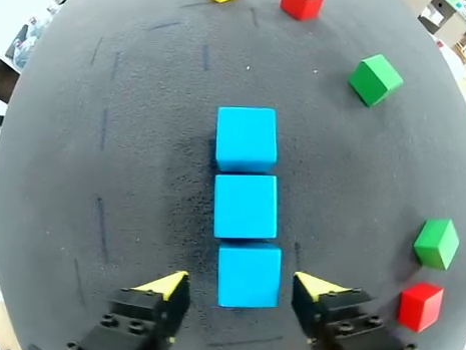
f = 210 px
(1) What is the distance between the camera and the end blue cube?
Solution: That's 3.7 inches.
(2) I'd like to know the width of the end blue cube.
Solution: 1.2 inches, roughly.
